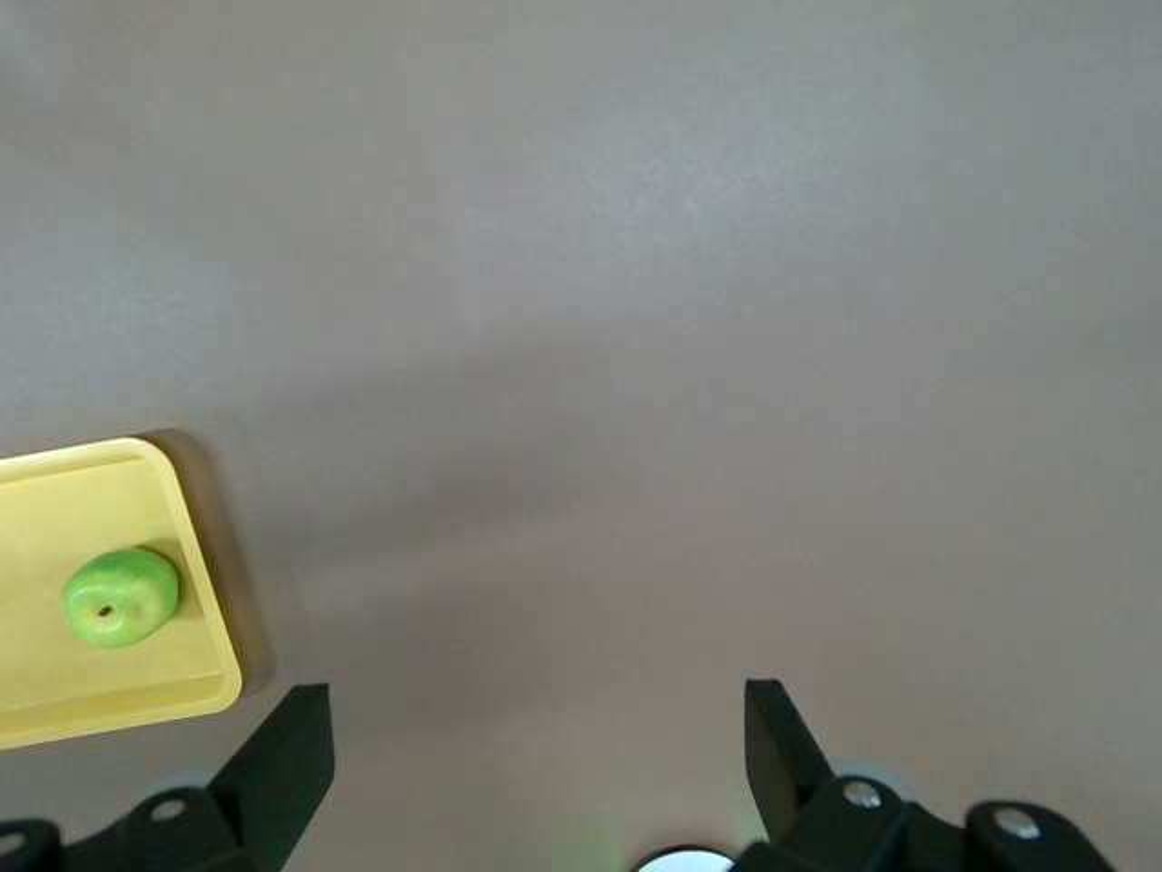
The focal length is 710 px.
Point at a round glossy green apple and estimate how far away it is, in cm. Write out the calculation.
Pixel: (122, 594)
Opposite edges: (96, 559), (147, 635)
Span in the image = √((147 − 96)² + (635 − 559)²) = 92 px
True span ≈ 7.5 cm
Distance = focal length × true span / span in the image = 710 × 7.5 / 92 = 57.9 cm
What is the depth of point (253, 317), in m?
0.584
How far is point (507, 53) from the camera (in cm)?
53.9
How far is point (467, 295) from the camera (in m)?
0.583
